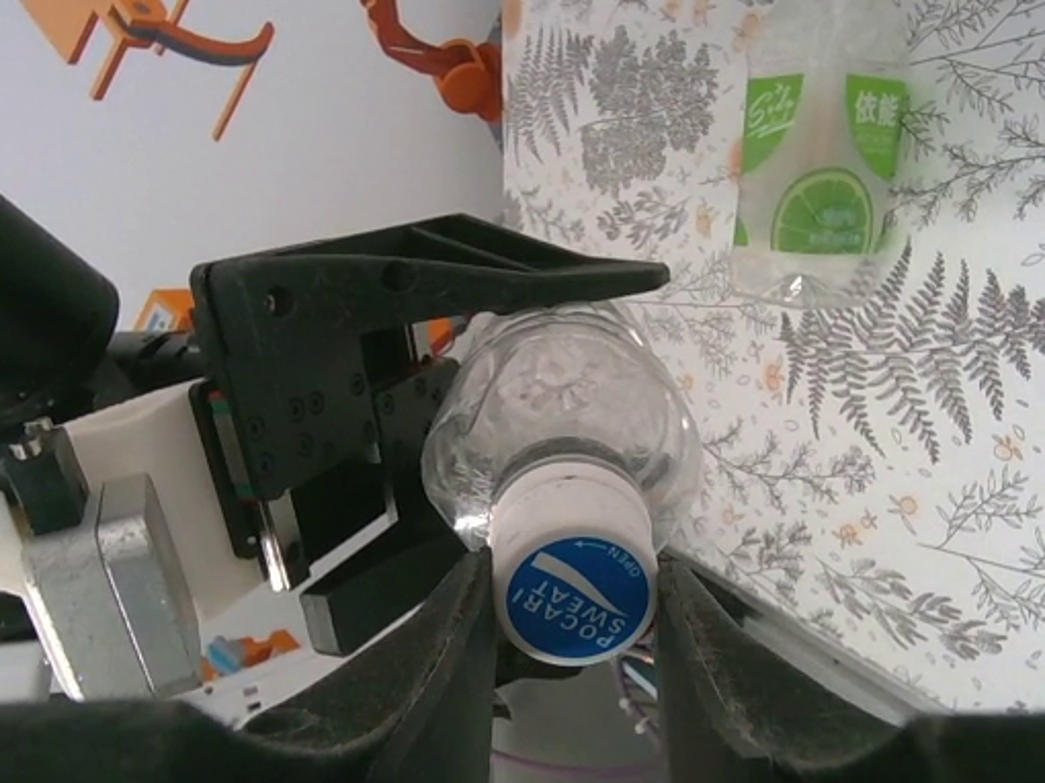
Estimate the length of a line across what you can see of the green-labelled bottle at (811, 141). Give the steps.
True size ≈ 7.0 cm
Edges: (743, 137), (905, 147)
Size in the image = √((905 − 743)² + (147 − 137)²) = 162 px
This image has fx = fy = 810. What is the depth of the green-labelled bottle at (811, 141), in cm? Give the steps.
Depth = focal length × true size / size in the image = 810 × 7.0 / 162 = 35.0 cm
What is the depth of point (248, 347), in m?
0.19
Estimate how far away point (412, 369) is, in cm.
26.6
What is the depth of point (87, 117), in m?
0.60
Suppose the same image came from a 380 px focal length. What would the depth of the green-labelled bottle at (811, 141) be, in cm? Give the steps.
Depth = focal length × true size / size in the image = 380 × 7.0 / 162 = 16.4 cm
